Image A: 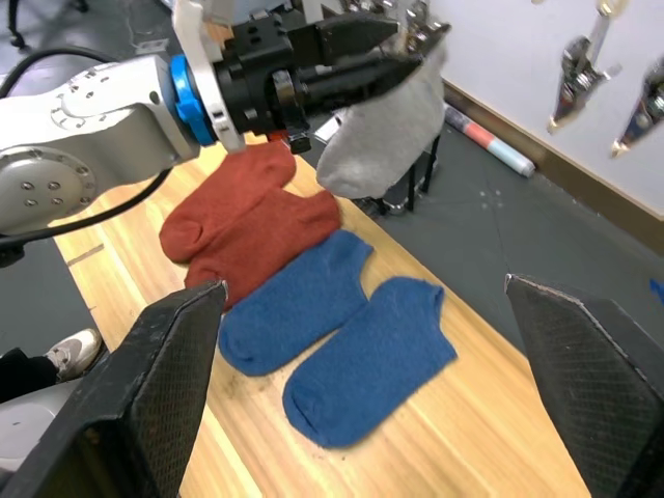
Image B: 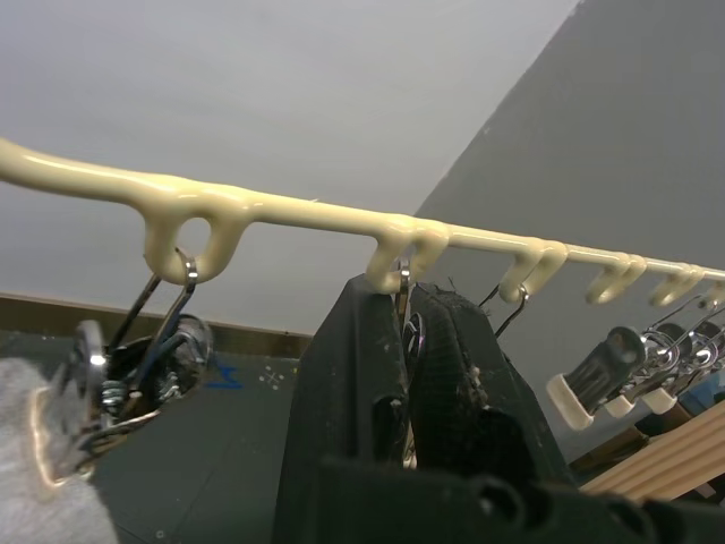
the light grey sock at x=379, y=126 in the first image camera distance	31.9 cm.
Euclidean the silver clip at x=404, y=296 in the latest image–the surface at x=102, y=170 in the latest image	5.6 cm.
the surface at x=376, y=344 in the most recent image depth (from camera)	7.1 cm.
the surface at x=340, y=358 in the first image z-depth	37.1 cm.
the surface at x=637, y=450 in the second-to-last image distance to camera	6.1 cm.
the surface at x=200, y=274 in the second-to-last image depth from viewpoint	42.9 cm.
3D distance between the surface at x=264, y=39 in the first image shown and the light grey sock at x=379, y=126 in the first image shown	12.3 cm.
